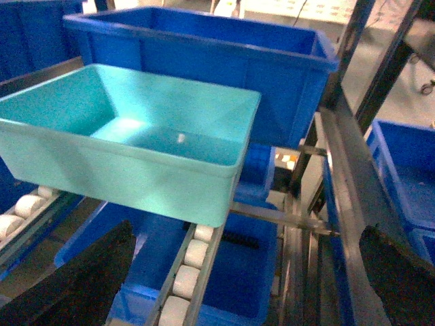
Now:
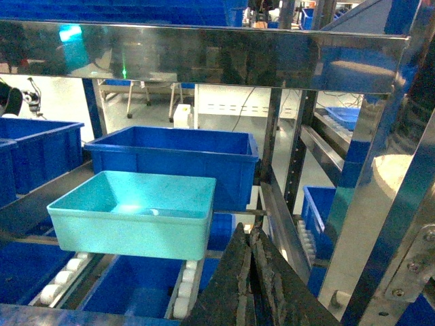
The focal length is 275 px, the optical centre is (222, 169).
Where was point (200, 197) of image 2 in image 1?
[233, 120]
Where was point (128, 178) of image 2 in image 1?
[129, 80]
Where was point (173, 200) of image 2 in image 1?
[193, 119]
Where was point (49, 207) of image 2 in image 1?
out of view
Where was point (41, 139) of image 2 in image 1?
[16, 10]
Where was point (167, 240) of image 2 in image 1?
[168, 190]
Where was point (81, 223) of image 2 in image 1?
[30, 144]
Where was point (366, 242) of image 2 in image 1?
out of view
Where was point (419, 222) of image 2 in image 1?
out of view
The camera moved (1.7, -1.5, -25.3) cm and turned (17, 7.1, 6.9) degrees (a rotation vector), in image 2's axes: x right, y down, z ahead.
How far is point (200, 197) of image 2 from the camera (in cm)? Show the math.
Same point in image 1: (233, 120)
Lens distortion: small
Without the rotation = (233, 120) rotated by (-17, -7.1, -6.9) degrees = (198, 203)
Disparity in y = 203 - 197 = 6 px, too small to triangulate
Estimated depth ≈ 73.9 cm
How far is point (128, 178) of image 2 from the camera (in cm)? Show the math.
Same point in image 1: (129, 80)
Lens distortion: small
Without the rotation = (129, 80) rotated by (-17, -7.1, -6.9) degrees = (89, 176)
Disparity in x = 89 - 128 = -39 px
Pixels from centre = 89 - 222 = -133 px
Depth = (focal length · move right - pixels from centre · move ahead) / disparity = (275 · 1.7 - (-133) · (-25.3)) / (-39) = (467.5 - 3364.9) / (-39) = -2897.4 / (-39) = 74.3 cm
